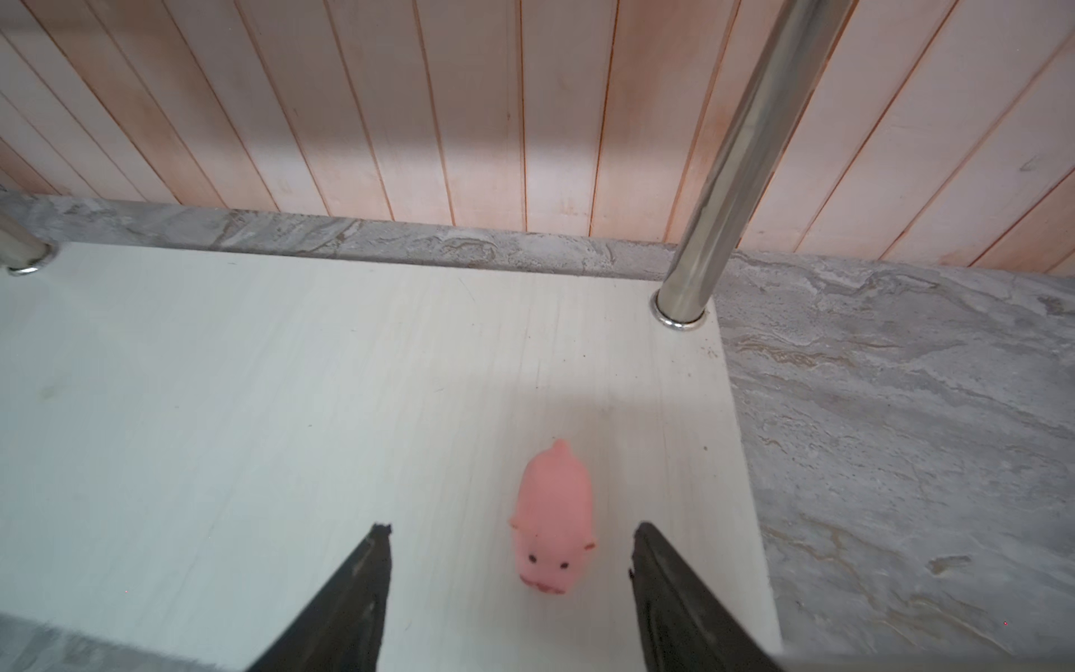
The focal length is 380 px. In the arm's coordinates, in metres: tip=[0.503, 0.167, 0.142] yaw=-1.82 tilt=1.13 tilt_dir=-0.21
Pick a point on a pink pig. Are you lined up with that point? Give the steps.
Pink pig: pixel (554, 507)
Spot straight below the gripper: (528, 575)
Error right in the picture ≈ 0.010 m
Error up in the picture ≈ 0.020 m
Picture right, in the arm's axes = (cos(yaw), sin(yaw)) = (cos(-1.82), sin(-1.82)) = (-0.247, -0.969)
Picture up, in the arm's axes = (-sin(yaw), cos(yaw)) = (0.969, -0.247)
Move = error right × picture right + error up × picture up = 0.010 × (-0.247, -0.969) + 0.020 × (0.969, -0.247) = (0.017, -0.015) m
Target = tip + move = (0.503, 0.167) + (0.017, -0.015) = (0.520, 0.152) m
Length of the move = √(0.017² + (-0.015)²) = 0.023 m
Lined up (within 0.02 m)? 0.023 ≥ 0.02, so no
